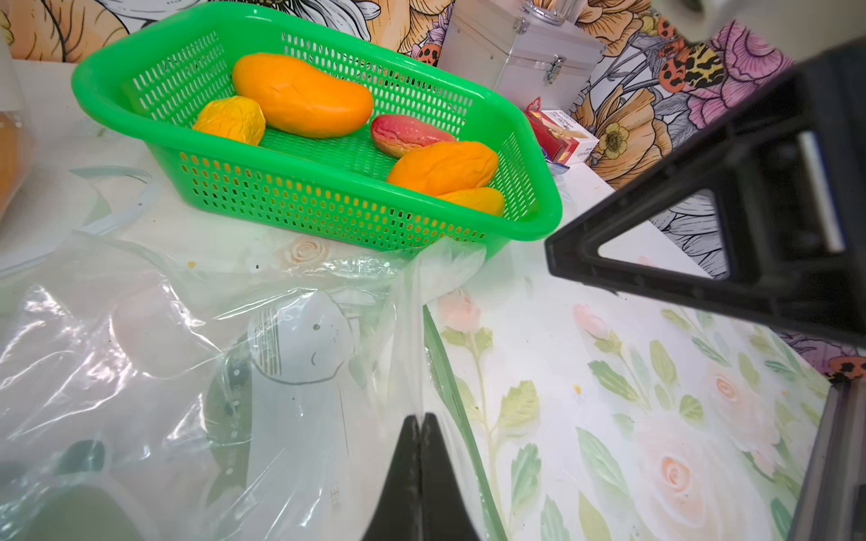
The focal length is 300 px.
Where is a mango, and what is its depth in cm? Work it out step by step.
Location: (317, 106)
Opposite edges: (286, 131), (312, 66)
Apparent size = √((312 - 286)² + (131 - 66)²) = 70 px
Real size ≈ 7.7 cm
Depth = focal length × real size / apparent size = 300 × 7.7 / 70 = 33.0 cm
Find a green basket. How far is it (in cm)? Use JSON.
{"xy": [181, 49], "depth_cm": 27.6}
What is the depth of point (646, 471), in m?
0.254
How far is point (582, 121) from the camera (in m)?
0.672
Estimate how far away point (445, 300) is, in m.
0.300
